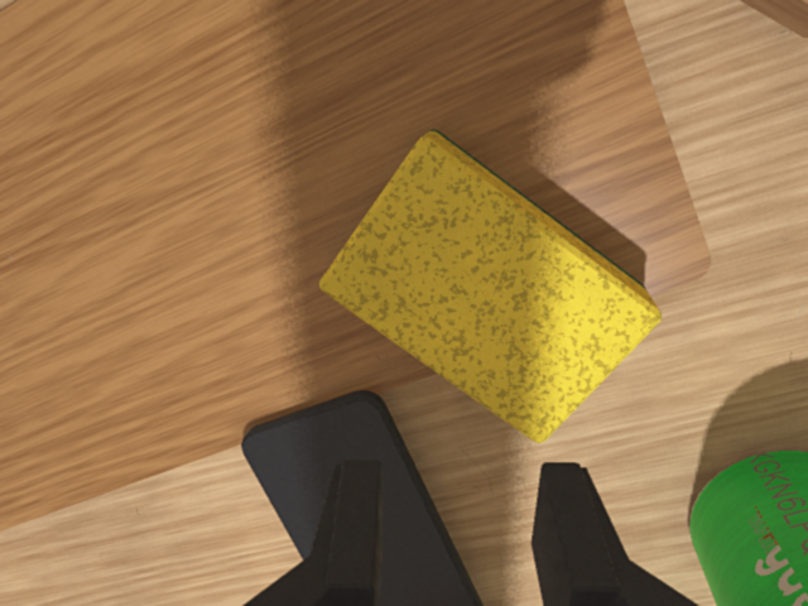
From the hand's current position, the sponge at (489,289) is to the right.
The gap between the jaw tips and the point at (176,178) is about 200 mm.
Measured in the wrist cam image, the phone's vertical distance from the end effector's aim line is 131 mm down.
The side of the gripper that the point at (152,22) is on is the left.
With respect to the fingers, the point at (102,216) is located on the left.
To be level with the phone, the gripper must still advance 127 mm.
